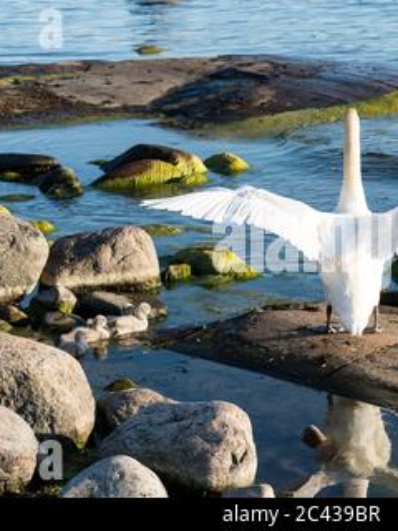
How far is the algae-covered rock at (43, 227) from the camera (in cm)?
1787.5
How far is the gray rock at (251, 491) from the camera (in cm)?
907.0
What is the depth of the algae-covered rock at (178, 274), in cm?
1556.2
